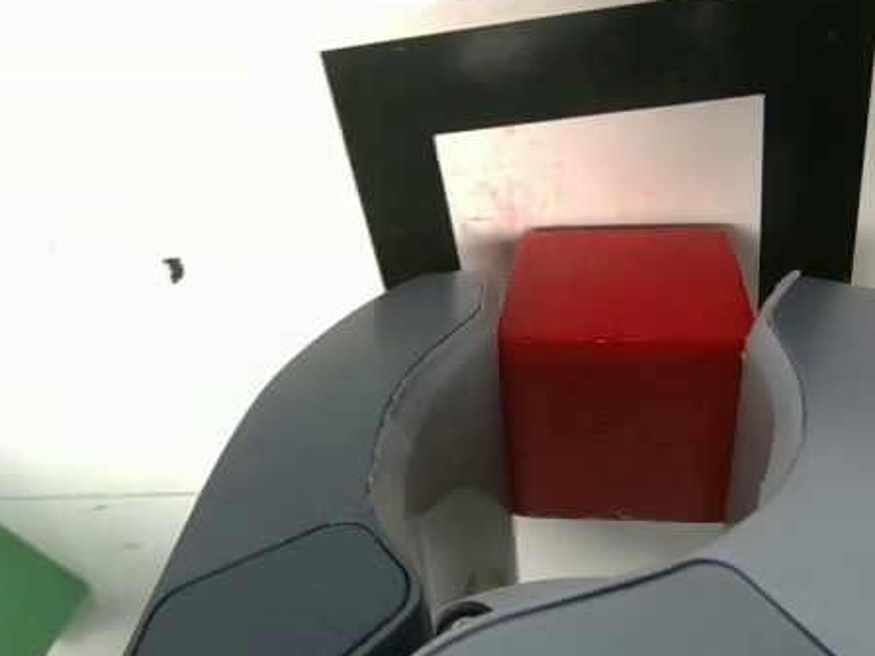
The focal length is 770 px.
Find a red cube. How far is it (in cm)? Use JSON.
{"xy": [623, 371], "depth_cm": 11.6}
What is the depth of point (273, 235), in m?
0.165
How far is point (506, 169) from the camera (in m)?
0.150
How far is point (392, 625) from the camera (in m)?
0.066
